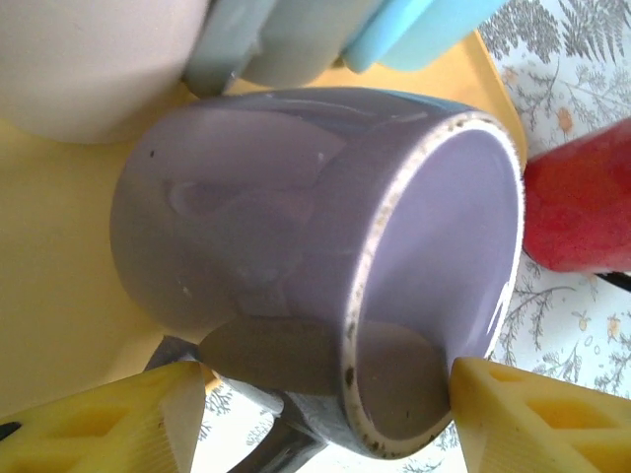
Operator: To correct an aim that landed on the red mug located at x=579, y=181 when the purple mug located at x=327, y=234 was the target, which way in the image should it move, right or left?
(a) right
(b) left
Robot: b
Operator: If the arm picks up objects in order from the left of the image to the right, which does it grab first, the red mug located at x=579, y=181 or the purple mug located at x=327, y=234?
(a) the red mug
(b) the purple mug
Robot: b
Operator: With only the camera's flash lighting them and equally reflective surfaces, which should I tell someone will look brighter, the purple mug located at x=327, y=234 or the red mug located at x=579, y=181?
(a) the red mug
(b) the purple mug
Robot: b
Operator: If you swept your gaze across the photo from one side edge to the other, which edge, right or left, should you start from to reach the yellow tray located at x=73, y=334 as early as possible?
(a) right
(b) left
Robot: b
